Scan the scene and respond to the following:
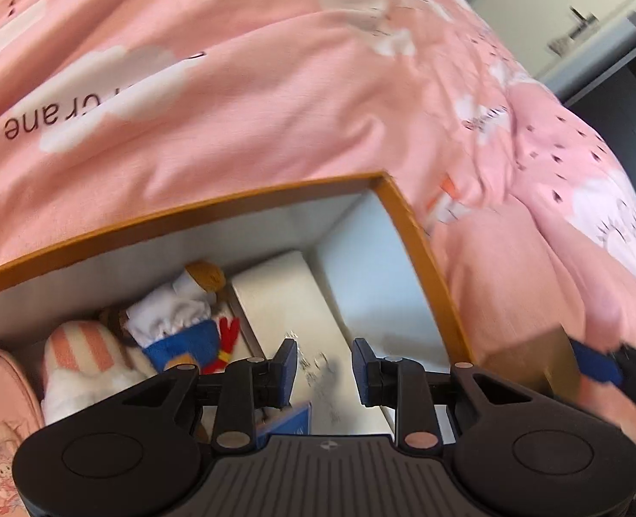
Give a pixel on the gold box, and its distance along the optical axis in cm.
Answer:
(524,361), 12.1 cm

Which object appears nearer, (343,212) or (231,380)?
(231,380)

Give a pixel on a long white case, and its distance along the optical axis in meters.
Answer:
(280, 305), 0.194 meters

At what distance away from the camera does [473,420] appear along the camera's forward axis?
6.4cm

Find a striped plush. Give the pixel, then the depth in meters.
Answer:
(80, 366), 0.111 meters

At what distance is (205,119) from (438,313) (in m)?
0.202

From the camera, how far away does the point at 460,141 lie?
0.406m

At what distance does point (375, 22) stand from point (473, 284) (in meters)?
0.395

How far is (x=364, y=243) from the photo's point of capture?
0.580ft

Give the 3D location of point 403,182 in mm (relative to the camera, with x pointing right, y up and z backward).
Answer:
(77, 70, -280)

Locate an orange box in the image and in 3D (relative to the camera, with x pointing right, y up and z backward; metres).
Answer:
(198, 215), at (-0.043, 0.016, -0.109)

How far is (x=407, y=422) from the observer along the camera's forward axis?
6.4 centimetres

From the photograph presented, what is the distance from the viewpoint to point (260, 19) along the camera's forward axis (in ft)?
0.779

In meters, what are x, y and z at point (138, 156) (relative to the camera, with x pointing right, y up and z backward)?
(-0.125, 0.072, -0.190)

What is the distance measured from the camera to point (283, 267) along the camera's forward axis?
204 millimetres

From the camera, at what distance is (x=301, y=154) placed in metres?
0.250

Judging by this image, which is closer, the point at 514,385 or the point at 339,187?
the point at 514,385

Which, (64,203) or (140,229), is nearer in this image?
(140,229)

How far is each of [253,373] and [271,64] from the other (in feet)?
0.767

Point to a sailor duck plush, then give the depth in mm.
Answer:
(177, 326), 143 mm

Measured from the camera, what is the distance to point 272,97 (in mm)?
231

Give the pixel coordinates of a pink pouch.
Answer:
[5,412]

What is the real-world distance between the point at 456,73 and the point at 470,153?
20.4 centimetres
